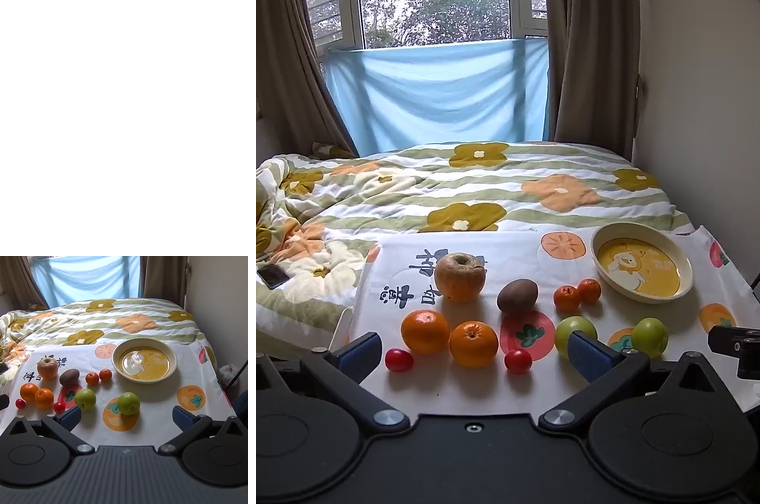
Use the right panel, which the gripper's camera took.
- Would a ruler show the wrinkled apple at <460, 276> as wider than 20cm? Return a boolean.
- false
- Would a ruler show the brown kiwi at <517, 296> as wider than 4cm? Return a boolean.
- true
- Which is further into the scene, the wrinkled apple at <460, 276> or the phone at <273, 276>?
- The phone, by depth.
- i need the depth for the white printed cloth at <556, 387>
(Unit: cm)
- Maybe 32.0cm.
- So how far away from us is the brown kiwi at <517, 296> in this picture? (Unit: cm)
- 39.0cm.
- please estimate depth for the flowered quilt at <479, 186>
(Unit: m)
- Its depth is about 1.073m.
